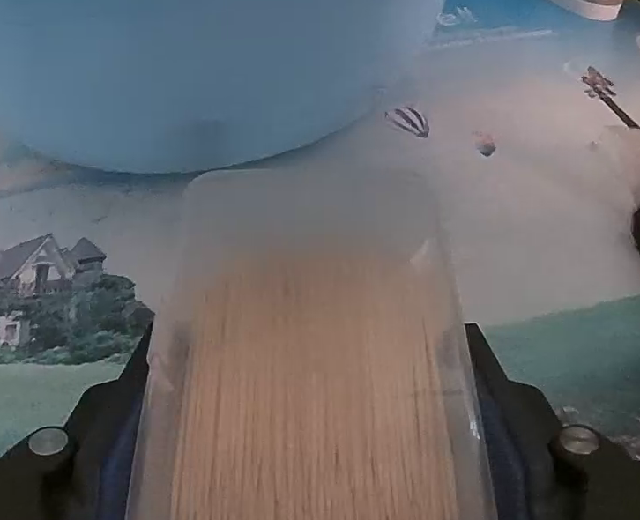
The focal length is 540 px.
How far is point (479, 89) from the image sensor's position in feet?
0.689

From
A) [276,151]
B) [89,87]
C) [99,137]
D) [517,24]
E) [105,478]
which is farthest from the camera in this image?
[517,24]

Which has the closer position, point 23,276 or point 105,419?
point 105,419

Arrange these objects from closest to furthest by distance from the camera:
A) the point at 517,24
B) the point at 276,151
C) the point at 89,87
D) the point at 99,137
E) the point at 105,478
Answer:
the point at 105,478 < the point at 89,87 < the point at 99,137 < the point at 276,151 < the point at 517,24

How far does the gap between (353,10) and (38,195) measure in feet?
0.388

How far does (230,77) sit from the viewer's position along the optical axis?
4.88 inches

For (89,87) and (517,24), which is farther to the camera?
(517,24)

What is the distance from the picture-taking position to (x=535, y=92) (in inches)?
8.32

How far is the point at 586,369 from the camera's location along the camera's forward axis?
129mm

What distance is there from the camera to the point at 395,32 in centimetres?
14.2

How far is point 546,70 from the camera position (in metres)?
0.224

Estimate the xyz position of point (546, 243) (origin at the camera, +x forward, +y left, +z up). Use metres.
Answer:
(0.157, -0.070, 0.004)

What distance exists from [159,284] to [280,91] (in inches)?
2.41

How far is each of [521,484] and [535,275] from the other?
0.287ft

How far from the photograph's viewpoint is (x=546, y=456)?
7.7 cm

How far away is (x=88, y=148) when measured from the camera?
14.5 centimetres

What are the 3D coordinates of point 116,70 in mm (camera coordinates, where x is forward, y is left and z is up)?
(114, 47, 43)

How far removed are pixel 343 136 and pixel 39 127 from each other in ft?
0.333

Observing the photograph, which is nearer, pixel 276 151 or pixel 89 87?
pixel 89 87

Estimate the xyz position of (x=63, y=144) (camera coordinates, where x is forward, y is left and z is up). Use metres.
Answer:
(0.146, 0.076, 0.032)

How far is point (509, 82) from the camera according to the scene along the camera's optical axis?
21.5cm

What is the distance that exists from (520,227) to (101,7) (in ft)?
0.434

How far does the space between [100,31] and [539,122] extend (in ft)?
0.542
